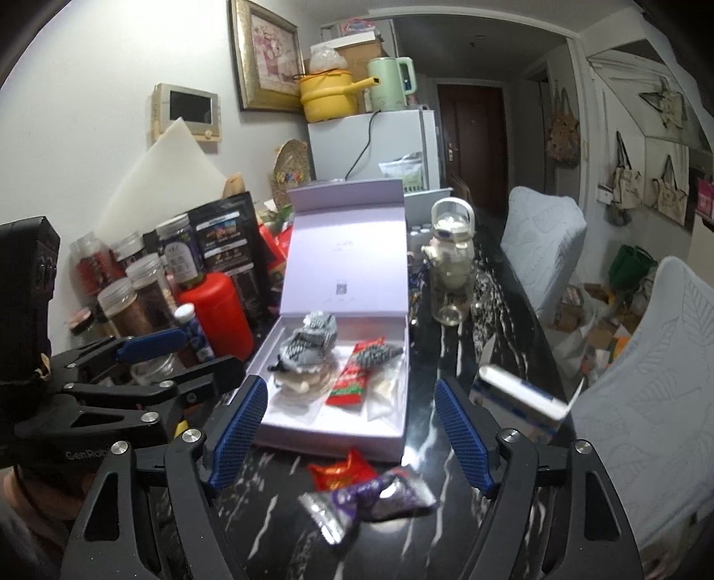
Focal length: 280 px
1. camera to the black marbled tabletop at <451, 362> longer than camera to the open lavender cardboard box at <313, 428>? Yes or no?
Yes
2. Estimate the camera's range to the red sachet at <353, 382>. Use cm. Digits only.
36.8
3. Depth-wise, the point at <283, 389> or the point at <236, 520>: which comes first?
point at <236, 520>
4. I need to know which of the point at <423, 406> and the point at <191, 160> is farther from the camera.
point at <191, 160>
5. Of the point at <444, 268> and the point at <490, 479>, is the latter farther from the camera? Yes or no?
No
6. Depth reading at the point at <378, 535>, in cm? Digits only.
20.7
7. How far apart are the open lavender cardboard box at <313, 428> and the black marbled tabletop at <451, 362> in real space, point to point, in cm? Digits only.
24.4
